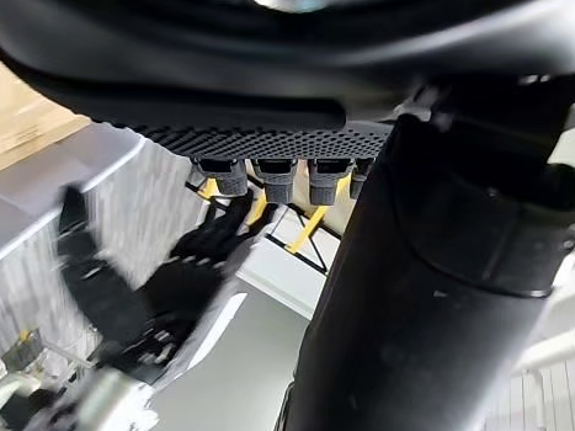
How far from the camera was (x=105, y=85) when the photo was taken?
6.3 centimetres

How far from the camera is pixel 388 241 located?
0.209ft

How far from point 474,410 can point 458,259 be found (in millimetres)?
34

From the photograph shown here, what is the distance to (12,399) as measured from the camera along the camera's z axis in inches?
12.14

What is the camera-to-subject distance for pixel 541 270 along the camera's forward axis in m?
0.057

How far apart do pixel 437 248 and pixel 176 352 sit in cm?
27.1

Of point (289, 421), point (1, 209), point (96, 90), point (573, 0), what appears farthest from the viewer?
point (1, 209)

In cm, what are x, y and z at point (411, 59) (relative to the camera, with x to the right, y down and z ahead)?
(1.6, -2.0, 4.8)

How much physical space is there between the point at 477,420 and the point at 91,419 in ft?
0.916

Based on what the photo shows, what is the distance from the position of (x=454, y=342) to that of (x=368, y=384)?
0.018 m

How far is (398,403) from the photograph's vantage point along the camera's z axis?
0.069 meters

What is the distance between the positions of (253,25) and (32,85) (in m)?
0.041

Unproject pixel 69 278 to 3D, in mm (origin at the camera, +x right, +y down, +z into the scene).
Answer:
(-162, 48, 289)

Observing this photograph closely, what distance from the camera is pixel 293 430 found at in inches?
3.49

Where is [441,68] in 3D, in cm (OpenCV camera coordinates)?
(2.1, -2.0, 5.0)

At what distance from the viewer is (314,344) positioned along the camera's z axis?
8.1 centimetres

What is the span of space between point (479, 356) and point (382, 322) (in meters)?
0.018

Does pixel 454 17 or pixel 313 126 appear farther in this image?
pixel 313 126

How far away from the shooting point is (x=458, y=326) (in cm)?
6.2

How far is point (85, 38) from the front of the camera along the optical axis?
0.053 m

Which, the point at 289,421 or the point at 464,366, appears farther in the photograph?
the point at 289,421

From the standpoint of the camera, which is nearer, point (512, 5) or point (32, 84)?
point (512, 5)

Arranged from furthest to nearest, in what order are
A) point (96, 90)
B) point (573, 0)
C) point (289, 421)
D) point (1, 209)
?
point (1, 209), point (289, 421), point (96, 90), point (573, 0)
